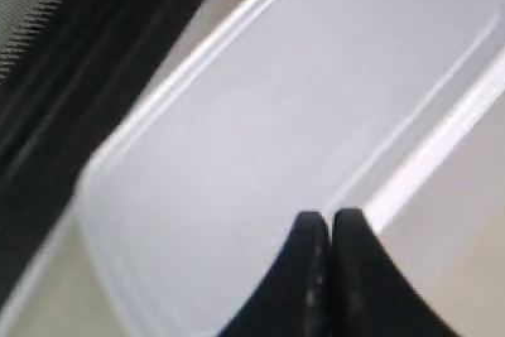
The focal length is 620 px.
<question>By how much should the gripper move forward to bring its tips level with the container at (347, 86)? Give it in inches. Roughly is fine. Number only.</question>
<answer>5</answer>
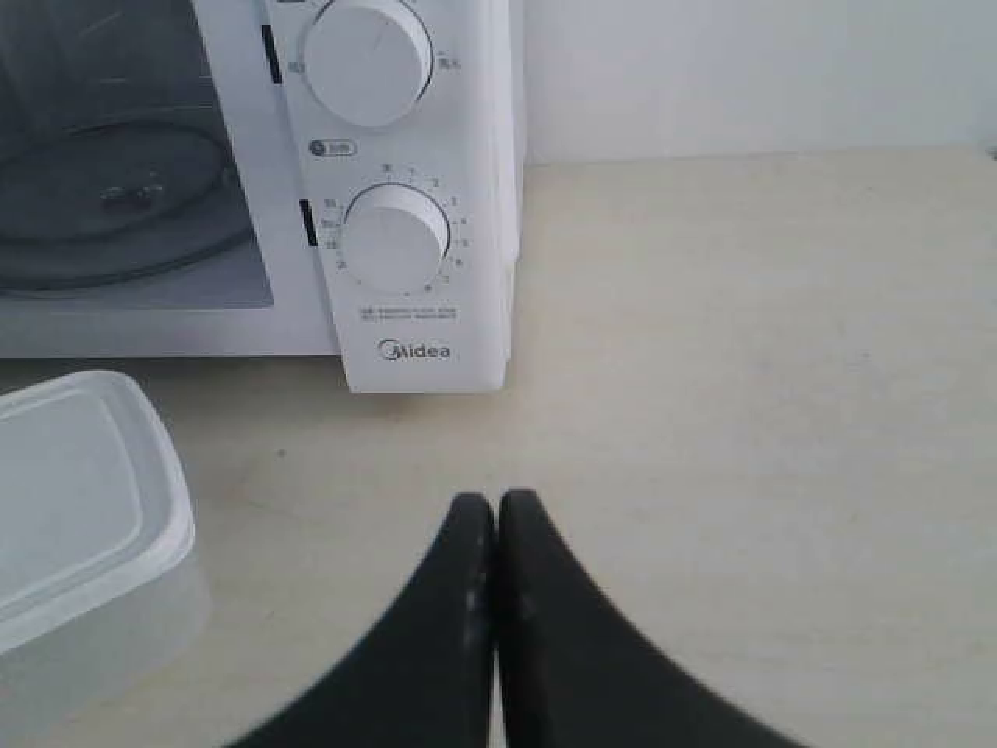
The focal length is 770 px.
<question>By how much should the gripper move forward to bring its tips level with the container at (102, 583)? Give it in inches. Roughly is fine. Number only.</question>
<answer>5</answer>
